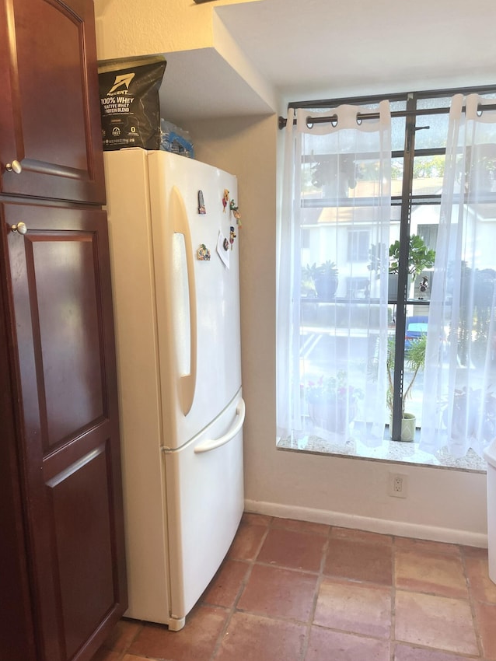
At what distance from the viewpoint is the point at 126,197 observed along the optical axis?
4.98 ft

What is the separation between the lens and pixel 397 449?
2.37 m

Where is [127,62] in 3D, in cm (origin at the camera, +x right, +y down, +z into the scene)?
(-38, -84, 149)

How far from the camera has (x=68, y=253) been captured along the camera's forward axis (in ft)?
4.44

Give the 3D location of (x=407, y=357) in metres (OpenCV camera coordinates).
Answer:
(0.80, 0.13, 2.37)

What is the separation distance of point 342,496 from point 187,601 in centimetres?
96

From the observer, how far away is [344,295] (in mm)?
2209

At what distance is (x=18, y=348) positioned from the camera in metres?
1.17

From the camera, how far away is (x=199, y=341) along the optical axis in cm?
173

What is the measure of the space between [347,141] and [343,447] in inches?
57.4

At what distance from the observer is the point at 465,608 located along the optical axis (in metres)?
1.88

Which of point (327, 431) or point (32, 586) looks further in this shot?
point (327, 431)

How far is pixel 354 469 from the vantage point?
235 centimetres

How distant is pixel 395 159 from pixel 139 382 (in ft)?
5.12

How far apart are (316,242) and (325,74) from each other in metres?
0.70

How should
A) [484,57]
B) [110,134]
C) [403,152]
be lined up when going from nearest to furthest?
[110,134]
[484,57]
[403,152]

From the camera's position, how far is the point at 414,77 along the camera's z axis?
6.60ft

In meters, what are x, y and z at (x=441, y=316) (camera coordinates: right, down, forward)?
(0.85, -0.06, 2.10)

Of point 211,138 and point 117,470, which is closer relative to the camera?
point 117,470

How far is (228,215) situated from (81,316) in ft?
2.80

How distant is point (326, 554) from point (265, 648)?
1.94 feet

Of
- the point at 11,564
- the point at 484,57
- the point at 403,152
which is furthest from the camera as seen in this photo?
the point at 403,152

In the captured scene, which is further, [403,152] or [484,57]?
[403,152]
